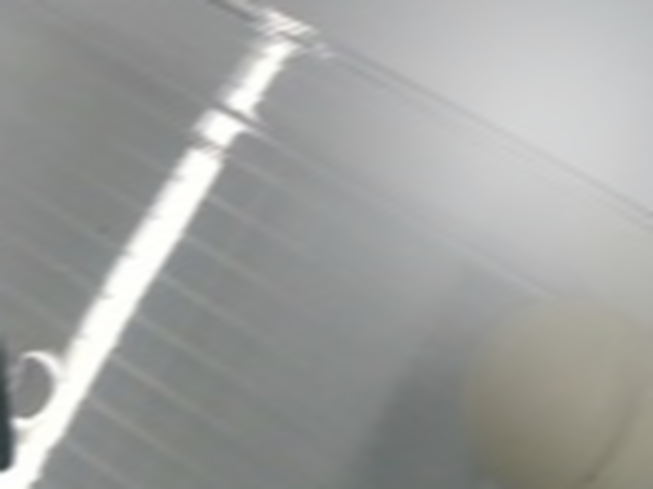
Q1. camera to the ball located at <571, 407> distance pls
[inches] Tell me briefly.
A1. The distance between the lens and the ball located at <571, 407> is 6.4in.

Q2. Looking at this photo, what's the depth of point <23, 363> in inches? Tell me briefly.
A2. The z-distance from the camera to point <23, 363> is 8.9in.

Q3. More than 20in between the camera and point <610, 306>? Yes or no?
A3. No

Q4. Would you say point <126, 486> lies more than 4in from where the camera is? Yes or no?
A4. Yes

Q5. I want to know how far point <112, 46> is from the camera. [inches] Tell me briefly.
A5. Measured from the camera, point <112, 46> is 9.3in away.

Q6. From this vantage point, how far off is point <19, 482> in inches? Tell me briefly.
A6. The camera is separated from point <19, 482> by 8.7in.

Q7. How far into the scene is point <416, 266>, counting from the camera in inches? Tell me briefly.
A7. The z-distance from the camera to point <416, 266> is 8.5in.

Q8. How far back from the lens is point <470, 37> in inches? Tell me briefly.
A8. In camera coordinates, point <470, 37> has a depth of 8.8in.

